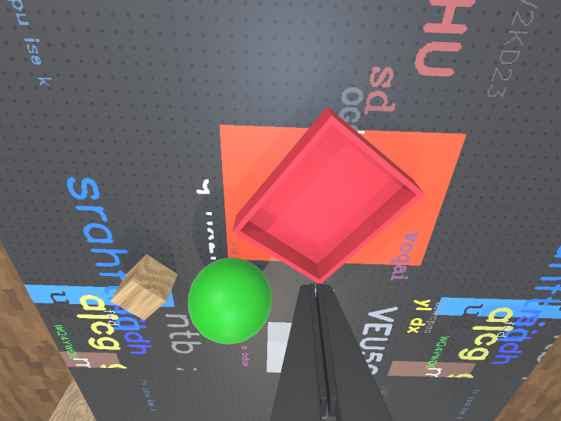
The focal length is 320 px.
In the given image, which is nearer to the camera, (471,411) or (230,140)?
(230,140)

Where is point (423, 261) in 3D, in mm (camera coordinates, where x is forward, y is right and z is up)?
(277, 125, -45)

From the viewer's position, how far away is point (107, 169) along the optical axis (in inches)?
9.18

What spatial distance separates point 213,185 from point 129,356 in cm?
24.2

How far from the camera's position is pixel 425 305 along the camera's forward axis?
305mm

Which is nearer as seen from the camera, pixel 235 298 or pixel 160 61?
pixel 160 61

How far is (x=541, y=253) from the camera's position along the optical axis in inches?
10.69

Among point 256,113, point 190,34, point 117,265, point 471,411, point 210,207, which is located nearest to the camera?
point 190,34

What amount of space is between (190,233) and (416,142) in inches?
7.36

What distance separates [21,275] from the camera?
0.289 metres

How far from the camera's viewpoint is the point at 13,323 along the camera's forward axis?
135.5 centimetres

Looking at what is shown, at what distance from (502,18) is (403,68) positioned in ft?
0.190

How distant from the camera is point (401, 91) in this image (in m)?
0.203

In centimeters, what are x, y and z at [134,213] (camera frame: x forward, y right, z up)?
(25.3, -11.7, -0.2)

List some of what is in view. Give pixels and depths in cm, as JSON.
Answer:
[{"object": "cube", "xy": [145, 288], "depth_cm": 25.2}, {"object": "ball", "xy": [230, 301], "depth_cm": 22.3}, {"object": "tray", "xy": [326, 199], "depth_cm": 24.2}]

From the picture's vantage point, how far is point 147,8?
18.0 cm

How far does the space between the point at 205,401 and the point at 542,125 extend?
0.443 m

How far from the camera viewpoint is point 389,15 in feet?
0.596
